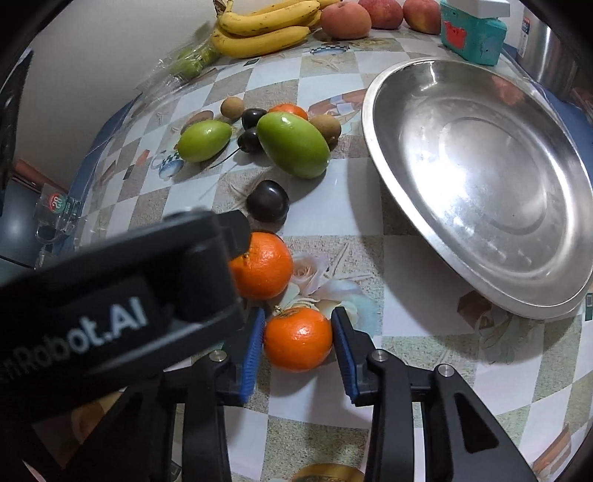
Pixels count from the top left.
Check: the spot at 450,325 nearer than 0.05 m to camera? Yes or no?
No
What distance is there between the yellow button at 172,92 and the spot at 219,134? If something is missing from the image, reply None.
None
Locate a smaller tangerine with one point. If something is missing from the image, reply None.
298,339
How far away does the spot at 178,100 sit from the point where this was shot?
That's 0.27 m.
